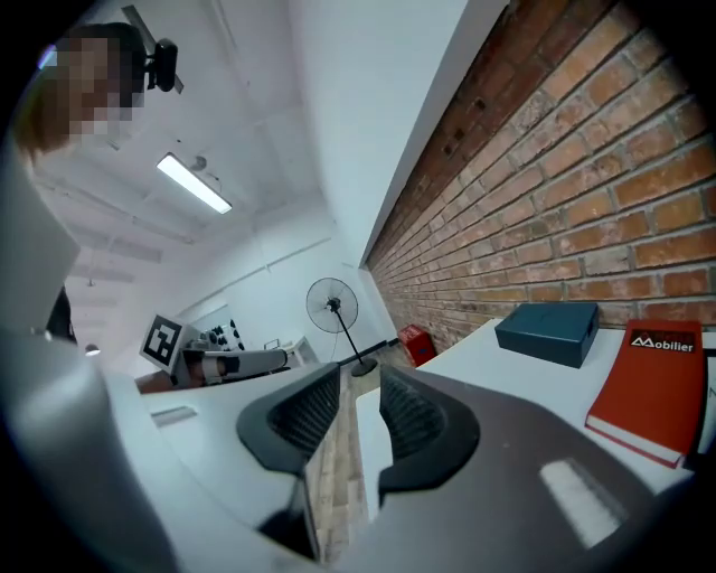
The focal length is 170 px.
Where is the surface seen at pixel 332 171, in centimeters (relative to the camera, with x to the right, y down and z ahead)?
(-27.6, -109.2, 147.4)

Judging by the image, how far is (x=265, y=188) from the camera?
2384mm

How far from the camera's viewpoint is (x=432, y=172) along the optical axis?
572mm

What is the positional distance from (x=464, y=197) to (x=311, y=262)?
2641 mm

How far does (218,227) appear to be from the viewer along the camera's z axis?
8.956 feet

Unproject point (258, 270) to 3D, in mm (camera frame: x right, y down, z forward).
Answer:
(-1833, -220, 2757)

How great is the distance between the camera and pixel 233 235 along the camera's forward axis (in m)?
2.751

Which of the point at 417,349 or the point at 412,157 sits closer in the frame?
the point at 412,157

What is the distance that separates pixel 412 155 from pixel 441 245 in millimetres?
416

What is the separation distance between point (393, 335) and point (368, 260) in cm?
134.8

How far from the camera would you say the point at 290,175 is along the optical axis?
2338 mm

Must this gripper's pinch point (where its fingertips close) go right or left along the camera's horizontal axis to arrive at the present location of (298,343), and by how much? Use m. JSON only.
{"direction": "left", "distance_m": 0.935}

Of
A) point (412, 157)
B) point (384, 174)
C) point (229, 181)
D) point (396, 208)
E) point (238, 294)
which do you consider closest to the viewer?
point (412, 157)

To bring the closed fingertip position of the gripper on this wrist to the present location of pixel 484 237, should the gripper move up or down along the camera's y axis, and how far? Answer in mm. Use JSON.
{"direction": "up", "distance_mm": 204}

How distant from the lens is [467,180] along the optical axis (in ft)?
1.459

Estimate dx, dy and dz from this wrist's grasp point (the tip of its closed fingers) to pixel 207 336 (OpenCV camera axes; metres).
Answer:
(-0.218, 0.026, 0.083)

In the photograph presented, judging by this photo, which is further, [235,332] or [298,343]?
[235,332]

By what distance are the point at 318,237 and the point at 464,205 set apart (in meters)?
2.670

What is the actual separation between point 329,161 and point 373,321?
238.6cm

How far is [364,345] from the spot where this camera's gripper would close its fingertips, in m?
2.891

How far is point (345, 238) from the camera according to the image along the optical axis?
2664 millimetres

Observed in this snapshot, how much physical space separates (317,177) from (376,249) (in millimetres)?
1928

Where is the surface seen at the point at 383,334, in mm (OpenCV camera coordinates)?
(385, 891, 2818)

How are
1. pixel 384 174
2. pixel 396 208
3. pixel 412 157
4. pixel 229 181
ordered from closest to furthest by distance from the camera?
pixel 412 157
pixel 384 174
pixel 396 208
pixel 229 181

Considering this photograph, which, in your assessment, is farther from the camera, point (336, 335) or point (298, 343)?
point (336, 335)

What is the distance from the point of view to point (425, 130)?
0.391 metres

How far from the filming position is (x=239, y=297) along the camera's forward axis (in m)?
2.707
